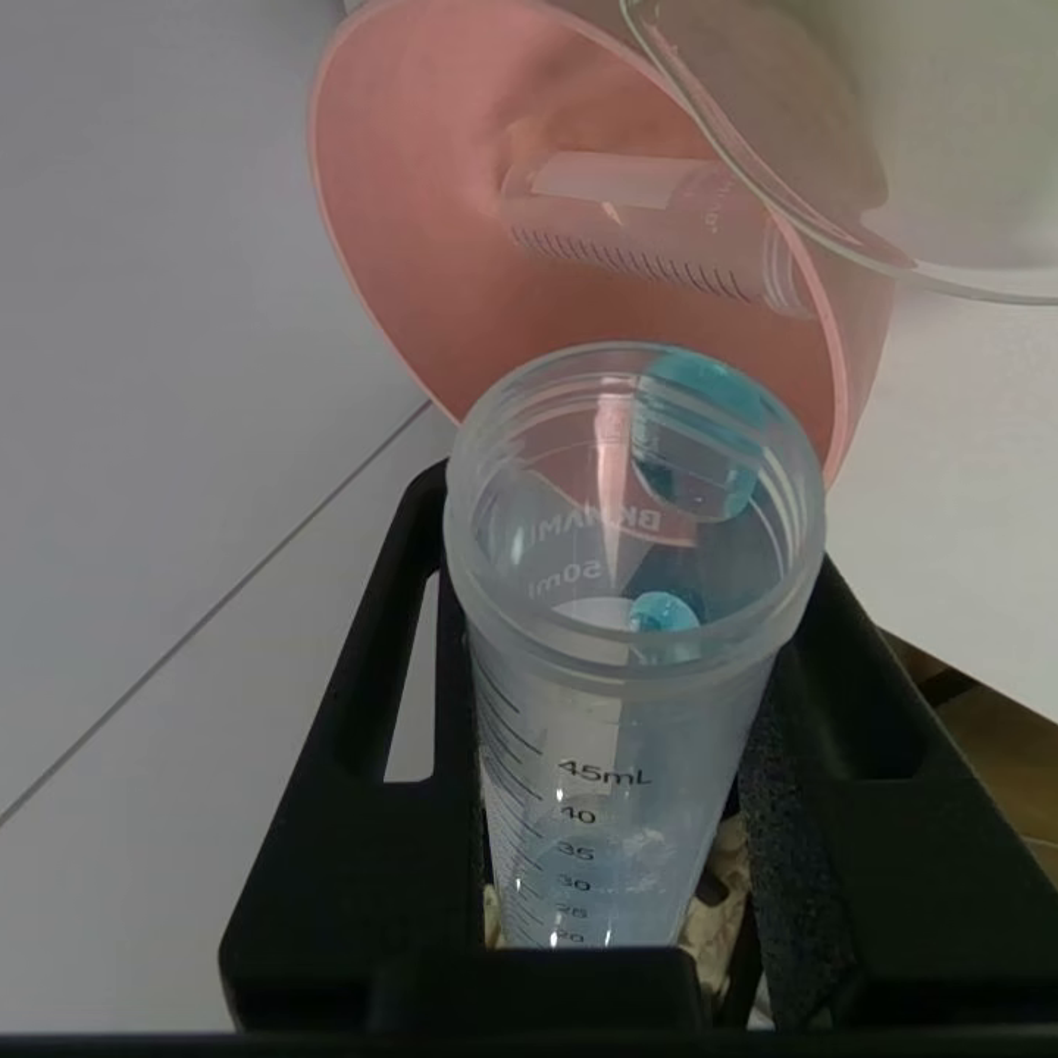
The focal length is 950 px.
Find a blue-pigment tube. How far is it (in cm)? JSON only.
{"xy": [620, 645], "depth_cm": 8.5}
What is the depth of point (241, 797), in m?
0.478
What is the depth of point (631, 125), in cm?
24.8
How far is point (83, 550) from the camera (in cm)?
32.5
